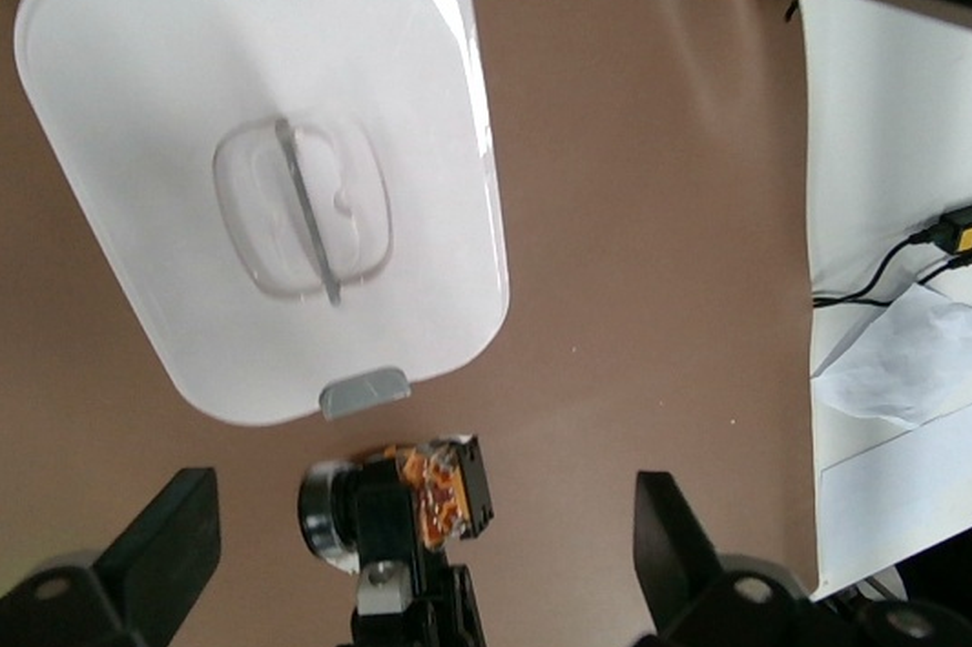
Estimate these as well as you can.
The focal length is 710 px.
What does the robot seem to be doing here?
The open gripper is over the table near a lidded container, perhaps about to handle it, but the exact task isn't clear.
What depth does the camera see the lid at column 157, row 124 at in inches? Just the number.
14.9
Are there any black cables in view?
Yes, there are black cables on the right side.
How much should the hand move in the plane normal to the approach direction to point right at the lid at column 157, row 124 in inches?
left by 6.2, up by 4.2
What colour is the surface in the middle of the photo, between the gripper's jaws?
It is brown.
